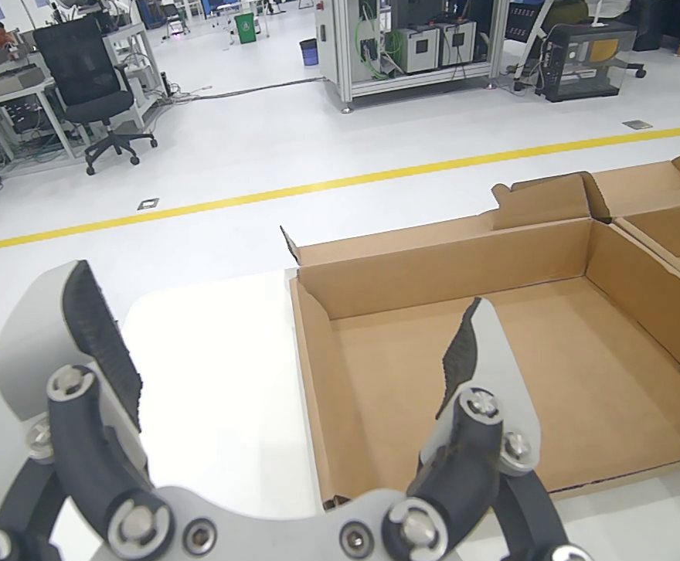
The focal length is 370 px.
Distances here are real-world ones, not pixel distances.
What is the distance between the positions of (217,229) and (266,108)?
1887 millimetres

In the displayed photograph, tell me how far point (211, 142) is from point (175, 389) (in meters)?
2.835

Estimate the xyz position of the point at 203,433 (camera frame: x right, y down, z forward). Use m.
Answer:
(-0.123, 0.139, 0.319)

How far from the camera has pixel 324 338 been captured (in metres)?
0.348

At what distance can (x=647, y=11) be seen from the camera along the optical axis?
2.911 m

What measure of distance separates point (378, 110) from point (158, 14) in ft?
16.997

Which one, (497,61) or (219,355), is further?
(497,61)

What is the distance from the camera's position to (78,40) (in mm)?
2362

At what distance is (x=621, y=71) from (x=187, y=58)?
4942mm

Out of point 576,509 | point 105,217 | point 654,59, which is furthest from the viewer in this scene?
point 654,59

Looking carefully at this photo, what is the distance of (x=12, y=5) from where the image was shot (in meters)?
3.412

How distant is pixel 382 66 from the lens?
2949mm

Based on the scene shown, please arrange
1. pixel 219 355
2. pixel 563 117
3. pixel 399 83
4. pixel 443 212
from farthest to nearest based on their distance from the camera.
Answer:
1. pixel 399 83
2. pixel 563 117
3. pixel 443 212
4. pixel 219 355

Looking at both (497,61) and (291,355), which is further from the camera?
(497,61)

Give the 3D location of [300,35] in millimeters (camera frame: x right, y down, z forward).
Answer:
(-520, -3379, 5001)

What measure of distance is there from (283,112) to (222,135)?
57.8 cm

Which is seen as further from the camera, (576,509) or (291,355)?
(291,355)

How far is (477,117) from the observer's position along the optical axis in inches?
103.33

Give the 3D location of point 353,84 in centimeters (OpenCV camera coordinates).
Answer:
(10.8, -153.3, 292.0)

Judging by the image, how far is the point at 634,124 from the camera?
7.828ft

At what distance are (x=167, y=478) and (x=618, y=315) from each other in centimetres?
44.5

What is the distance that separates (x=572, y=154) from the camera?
7.050ft

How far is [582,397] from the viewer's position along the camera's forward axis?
1.072 feet
